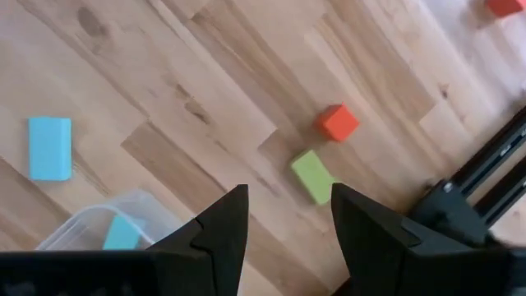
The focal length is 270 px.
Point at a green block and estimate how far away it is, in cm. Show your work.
Pixel: (312, 176)
Edges: (303, 186), (326, 169)
Size in the image = √((326 − 303)² + (186 − 169)²) = 29 px
Real size ≈ 3.2 cm
Depth = focal length × real size / size in the image = 270 × 3.2 / 29 = 29.8 cm
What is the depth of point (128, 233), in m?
0.282
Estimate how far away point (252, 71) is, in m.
0.286
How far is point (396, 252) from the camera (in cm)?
6.1
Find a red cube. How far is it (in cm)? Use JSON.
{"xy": [337, 122], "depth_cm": 27.7}
